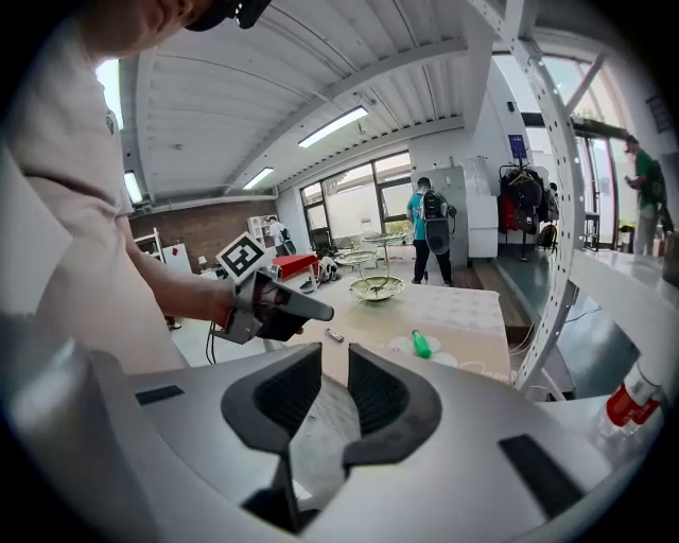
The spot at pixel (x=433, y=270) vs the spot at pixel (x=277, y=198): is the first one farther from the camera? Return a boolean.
False
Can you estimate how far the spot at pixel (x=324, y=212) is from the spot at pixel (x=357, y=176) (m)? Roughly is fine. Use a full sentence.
In the real scene, the spot at pixel (x=357, y=176) and the spot at pixel (x=324, y=212) are separated by 1.4m, point to point.
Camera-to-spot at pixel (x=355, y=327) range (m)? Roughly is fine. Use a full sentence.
Measured from the camera, the spot at pixel (x=355, y=327) is 0.5m away.
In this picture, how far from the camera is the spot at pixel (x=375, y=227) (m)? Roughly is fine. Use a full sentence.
The spot at pixel (x=375, y=227) appears at a camera distance of 3.9m.
